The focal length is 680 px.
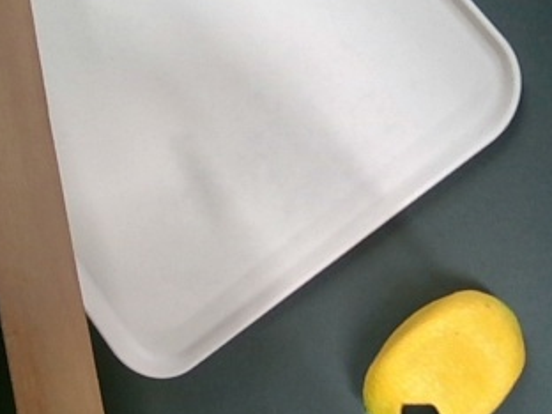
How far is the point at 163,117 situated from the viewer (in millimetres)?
382

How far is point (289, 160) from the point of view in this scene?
1.205 feet

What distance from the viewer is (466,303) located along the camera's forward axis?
0.324 metres

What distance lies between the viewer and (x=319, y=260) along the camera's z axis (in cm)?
36.8

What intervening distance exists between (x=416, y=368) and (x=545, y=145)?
0.411ft

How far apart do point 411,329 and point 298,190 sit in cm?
9.4

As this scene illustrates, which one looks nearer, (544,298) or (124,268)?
(544,298)

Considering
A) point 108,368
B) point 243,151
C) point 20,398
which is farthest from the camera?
point 108,368

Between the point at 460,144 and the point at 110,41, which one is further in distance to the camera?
the point at 110,41

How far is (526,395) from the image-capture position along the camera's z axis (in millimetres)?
352

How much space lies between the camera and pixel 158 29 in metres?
0.378

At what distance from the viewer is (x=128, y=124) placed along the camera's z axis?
1.269 ft

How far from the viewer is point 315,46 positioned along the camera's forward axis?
359 mm

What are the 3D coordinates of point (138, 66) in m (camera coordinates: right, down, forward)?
(-0.078, -0.080, 0.383)

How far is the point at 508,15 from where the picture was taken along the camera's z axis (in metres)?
0.338

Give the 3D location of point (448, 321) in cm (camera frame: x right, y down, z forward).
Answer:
(7.9, 5.2, 32.1)

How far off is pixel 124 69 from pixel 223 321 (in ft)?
0.504

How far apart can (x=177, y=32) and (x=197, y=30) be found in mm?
12

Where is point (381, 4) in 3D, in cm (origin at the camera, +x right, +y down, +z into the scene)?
(5.4, -10.4, 35.0)

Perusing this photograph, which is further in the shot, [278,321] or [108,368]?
[108,368]

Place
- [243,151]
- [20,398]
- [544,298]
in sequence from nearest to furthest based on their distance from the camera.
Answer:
[20,398] < [544,298] < [243,151]

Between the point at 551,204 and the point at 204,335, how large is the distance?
0.195 metres

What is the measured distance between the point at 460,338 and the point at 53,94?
10.33 inches
